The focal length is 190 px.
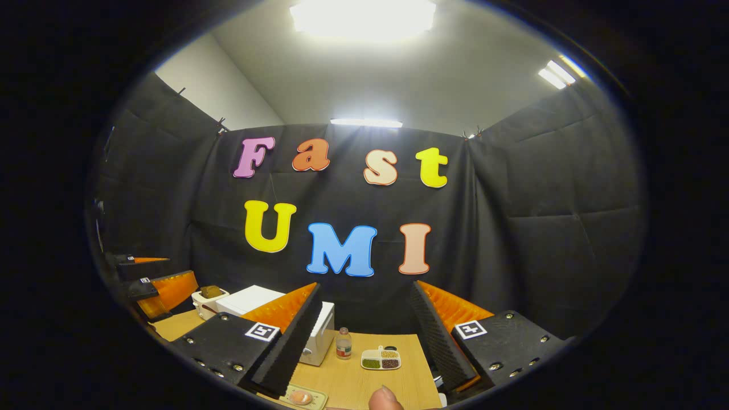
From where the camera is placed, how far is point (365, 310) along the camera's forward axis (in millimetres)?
747

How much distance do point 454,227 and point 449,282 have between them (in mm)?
319

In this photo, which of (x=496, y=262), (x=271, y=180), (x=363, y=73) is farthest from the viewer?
(x=363, y=73)

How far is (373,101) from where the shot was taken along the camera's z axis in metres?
2.071

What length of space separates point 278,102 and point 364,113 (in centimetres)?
134.4

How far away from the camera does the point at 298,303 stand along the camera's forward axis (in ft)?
0.352

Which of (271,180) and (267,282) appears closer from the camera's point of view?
(267,282)

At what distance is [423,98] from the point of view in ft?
6.051

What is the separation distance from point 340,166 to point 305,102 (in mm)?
2063

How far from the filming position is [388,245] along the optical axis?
0.837 meters

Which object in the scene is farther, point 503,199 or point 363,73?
point 363,73

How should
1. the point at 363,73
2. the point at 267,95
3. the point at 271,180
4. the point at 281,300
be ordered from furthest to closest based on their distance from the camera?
1. the point at 267,95
2. the point at 363,73
3. the point at 271,180
4. the point at 281,300

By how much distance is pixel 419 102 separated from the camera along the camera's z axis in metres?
1.939

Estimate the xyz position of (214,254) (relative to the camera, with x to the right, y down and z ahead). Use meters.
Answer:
(-0.906, 0.308, 0.779)

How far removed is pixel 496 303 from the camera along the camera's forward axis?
0.527 meters

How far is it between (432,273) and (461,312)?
0.805 metres

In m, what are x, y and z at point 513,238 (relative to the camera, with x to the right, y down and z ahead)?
(0.645, 0.147, 0.590)

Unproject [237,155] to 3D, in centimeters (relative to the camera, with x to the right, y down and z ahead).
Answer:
(-84.3, -40.2, 92.5)

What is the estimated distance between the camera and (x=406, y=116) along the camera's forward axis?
2304 millimetres

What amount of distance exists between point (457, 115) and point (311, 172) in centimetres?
231.4

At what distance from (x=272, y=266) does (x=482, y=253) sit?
40.51 inches

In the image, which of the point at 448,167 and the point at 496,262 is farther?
the point at 448,167

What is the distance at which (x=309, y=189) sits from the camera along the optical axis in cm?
90.6
